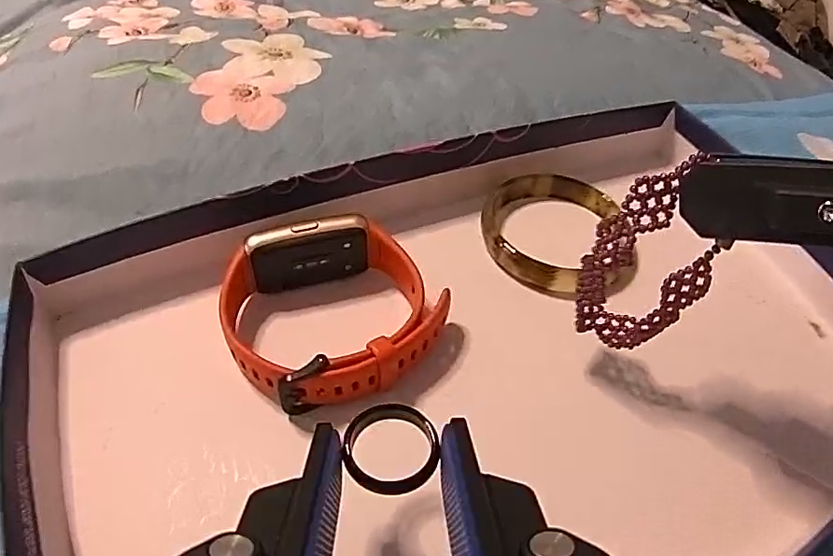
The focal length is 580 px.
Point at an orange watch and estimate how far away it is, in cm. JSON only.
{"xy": [316, 252], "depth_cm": 19.4}
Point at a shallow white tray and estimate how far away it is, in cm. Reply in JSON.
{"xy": [726, 442], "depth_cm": 16.1}
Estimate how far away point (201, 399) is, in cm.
17.4
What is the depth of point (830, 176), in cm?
9.6
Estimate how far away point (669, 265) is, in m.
0.214
